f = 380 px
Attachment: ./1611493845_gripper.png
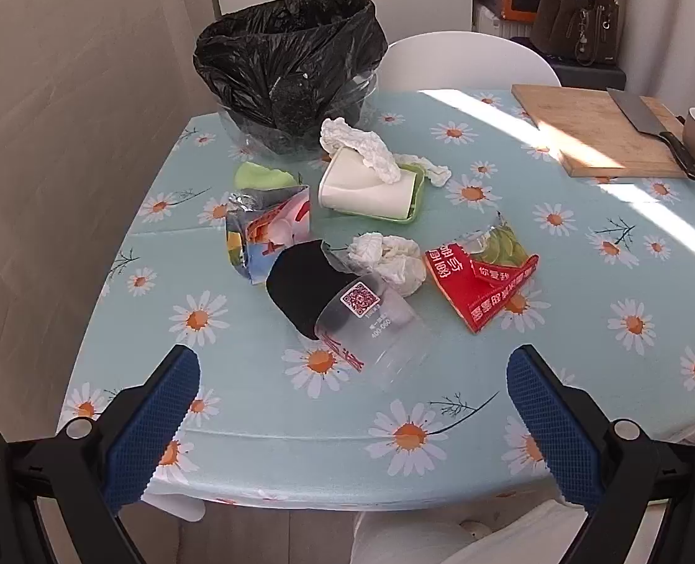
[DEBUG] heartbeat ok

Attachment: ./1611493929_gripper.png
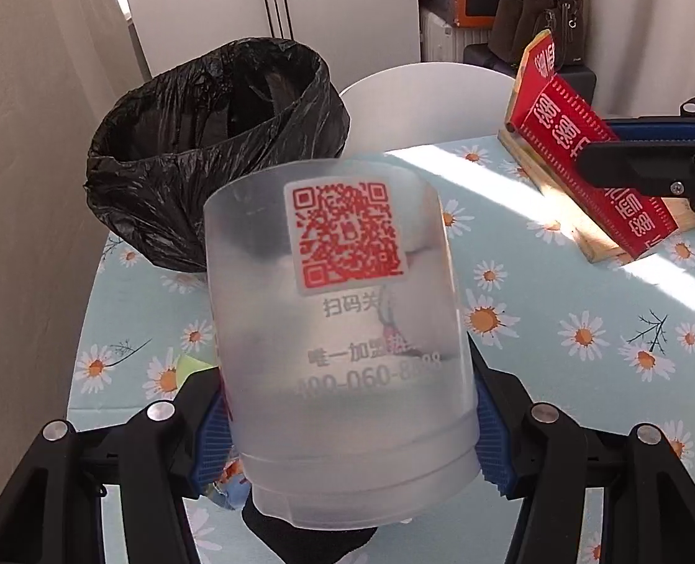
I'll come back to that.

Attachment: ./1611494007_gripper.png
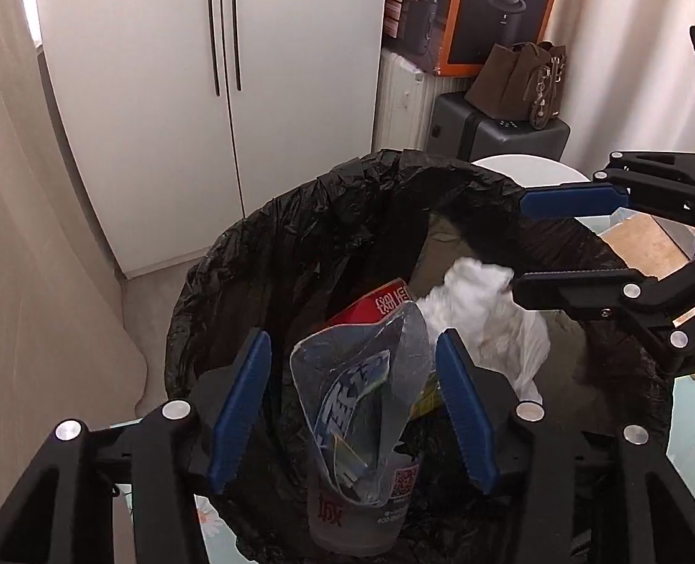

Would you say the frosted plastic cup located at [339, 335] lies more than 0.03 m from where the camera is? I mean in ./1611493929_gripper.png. yes
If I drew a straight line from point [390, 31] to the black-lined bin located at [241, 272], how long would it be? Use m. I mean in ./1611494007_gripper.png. 1.152
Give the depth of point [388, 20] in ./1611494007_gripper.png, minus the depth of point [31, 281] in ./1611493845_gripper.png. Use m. 0.546
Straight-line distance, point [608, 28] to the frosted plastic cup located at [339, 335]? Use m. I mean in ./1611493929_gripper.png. 1.256
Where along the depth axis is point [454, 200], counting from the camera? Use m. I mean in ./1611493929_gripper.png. 0.437
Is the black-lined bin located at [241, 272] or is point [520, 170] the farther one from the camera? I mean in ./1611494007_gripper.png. point [520, 170]
